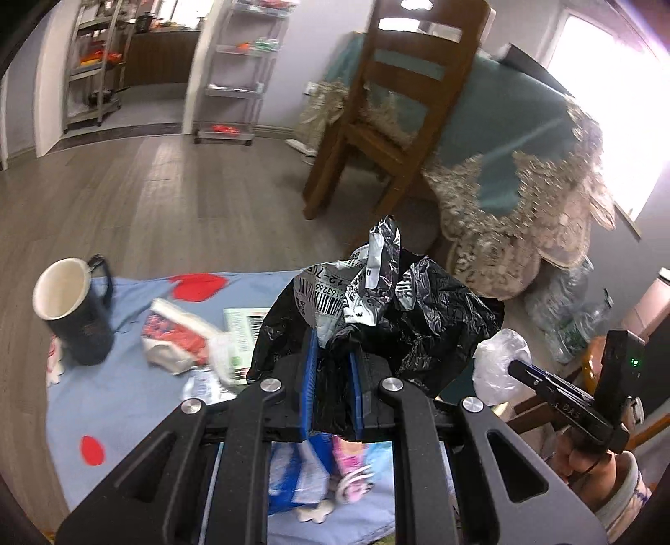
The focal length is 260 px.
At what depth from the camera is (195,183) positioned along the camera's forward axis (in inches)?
35.96

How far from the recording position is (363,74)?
24.09 inches

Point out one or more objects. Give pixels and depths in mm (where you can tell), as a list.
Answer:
- blue cloth [126, 398]
- crumpled black plastic bag [402, 327]: 111 mm

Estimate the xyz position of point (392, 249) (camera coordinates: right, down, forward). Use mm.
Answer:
(29, -12, 120)

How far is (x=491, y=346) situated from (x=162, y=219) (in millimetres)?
935

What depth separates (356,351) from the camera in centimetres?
9.8

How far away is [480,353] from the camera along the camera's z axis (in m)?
0.234

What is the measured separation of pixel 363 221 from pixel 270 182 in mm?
460

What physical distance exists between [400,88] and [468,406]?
27.29 inches

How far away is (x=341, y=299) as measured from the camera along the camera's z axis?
11.4cm

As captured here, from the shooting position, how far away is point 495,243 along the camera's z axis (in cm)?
40.7

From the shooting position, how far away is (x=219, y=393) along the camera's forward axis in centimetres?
25.4

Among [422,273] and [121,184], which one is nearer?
[422,273]

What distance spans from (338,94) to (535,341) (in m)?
1.431

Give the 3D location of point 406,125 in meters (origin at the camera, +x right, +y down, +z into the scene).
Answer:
(0.187, -0.378, 0.554)

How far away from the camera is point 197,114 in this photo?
1.135m

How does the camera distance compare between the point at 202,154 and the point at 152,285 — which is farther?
the point at 202,154

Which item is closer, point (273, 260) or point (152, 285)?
point (152, 285)
